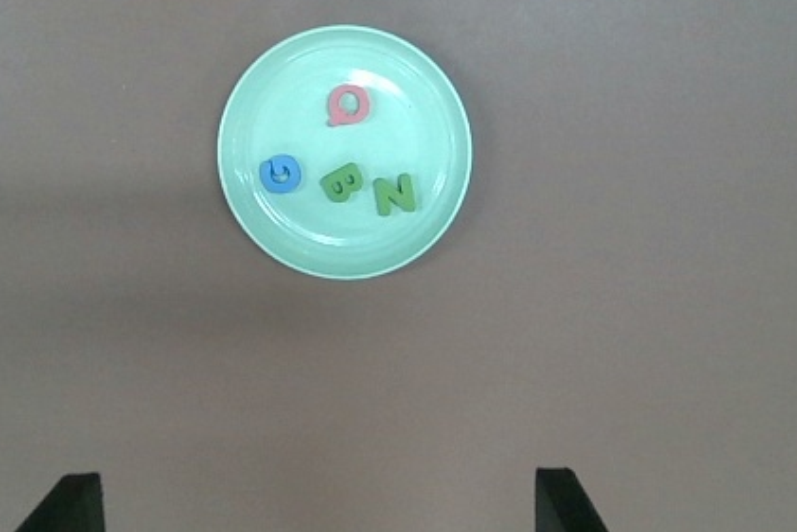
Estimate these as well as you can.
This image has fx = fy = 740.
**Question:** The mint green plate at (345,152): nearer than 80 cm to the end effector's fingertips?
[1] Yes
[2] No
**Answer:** 1

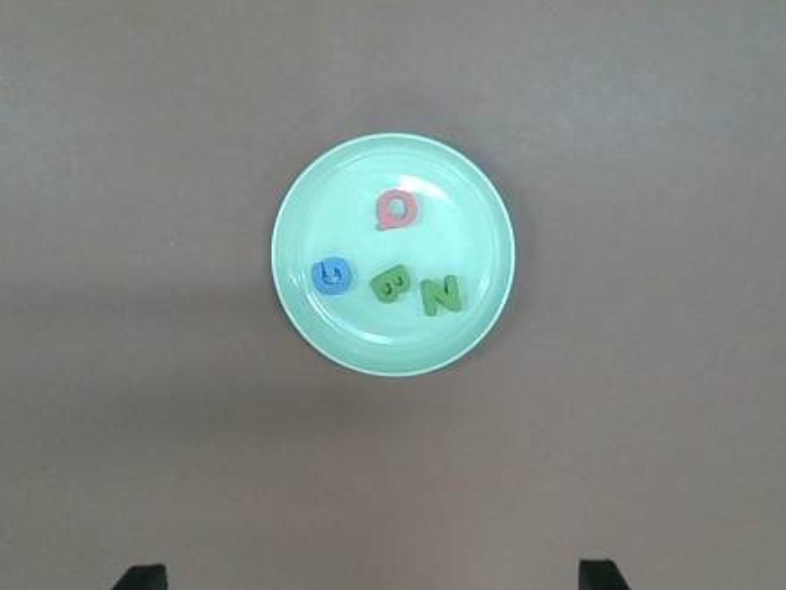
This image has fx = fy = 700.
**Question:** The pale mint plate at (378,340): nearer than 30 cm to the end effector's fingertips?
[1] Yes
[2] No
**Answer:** 2

